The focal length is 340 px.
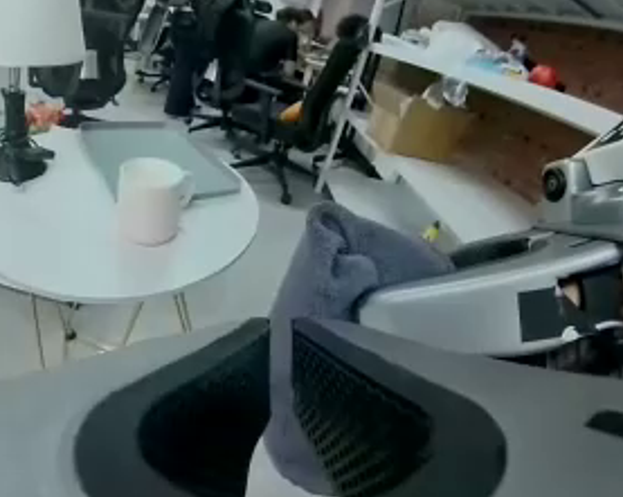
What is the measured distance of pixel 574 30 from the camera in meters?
1.103

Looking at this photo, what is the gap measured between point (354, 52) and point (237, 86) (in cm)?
85.7

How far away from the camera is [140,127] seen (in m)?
0.694

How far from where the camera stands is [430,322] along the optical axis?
0.130 m

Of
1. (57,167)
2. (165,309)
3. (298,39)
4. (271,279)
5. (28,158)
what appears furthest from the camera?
(298,39)

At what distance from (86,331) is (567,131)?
1957mm

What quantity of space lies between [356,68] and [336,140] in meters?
0.465

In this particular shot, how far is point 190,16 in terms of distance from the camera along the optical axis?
76.45 inches

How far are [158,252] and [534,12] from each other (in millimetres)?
1873

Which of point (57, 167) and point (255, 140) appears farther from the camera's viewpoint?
point (255, 140)

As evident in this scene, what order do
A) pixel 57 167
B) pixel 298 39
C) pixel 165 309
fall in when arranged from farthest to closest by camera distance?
pixel 298 39 → pixel 165 309 → pixel 57 167

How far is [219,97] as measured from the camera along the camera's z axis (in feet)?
6.884

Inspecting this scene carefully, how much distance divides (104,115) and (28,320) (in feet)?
6.298

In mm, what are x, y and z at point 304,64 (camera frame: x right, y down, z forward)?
(-38, -1671, 2794)

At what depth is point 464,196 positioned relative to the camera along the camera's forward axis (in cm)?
122.4

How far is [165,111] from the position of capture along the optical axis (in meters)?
2.534

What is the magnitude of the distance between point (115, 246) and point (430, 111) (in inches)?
48.82

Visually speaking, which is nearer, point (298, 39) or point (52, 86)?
point (52, 86)

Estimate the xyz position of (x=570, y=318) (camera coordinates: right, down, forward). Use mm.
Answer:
(92, 29, 112)

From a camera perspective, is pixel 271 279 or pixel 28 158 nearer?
pixel 28 158

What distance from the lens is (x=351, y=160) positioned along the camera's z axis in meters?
2.855

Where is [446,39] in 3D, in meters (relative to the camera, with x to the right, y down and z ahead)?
(0.544, -0.770, 1.105)

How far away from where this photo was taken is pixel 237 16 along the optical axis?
5.850 feet
